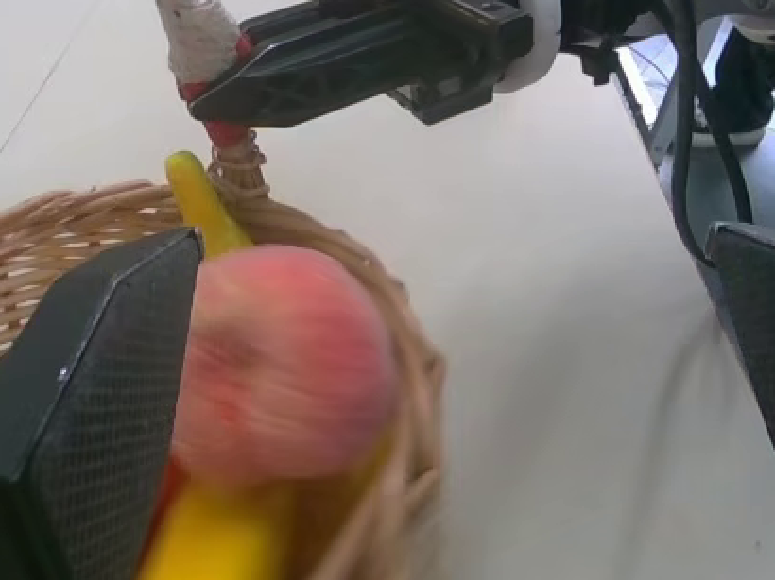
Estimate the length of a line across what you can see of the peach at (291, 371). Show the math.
Physical size ≈ 5.9 cm
Edge pixels: (274, 479), (311, 249)
Size in the image = √((311 − 274)² + (479 − 249)²) = 233 px
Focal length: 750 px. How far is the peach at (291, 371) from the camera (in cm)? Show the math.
Distance = focal length × physical size / size in the image = 750 × 5.9 / 233 = 19.0 cm
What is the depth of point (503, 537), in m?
0.277
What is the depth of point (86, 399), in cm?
6.4
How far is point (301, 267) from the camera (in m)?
0.194
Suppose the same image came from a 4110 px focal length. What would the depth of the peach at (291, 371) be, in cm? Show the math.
Distance = focal length × physical size / size in the image = 4110 × 5.9 / 233 = 104.1 cm
